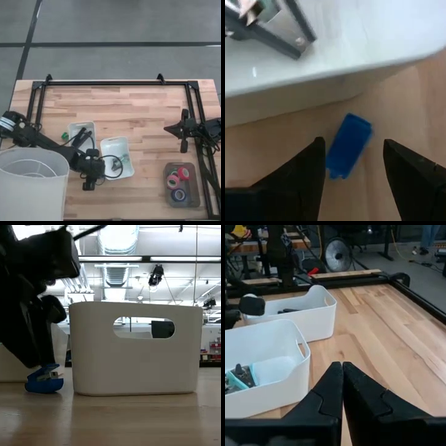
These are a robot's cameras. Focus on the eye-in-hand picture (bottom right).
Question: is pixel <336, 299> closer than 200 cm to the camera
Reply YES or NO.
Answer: YES

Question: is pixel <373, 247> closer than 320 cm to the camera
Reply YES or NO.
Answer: NO

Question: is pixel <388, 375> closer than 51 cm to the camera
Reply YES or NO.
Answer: YES

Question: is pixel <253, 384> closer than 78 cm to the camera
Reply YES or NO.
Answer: YES

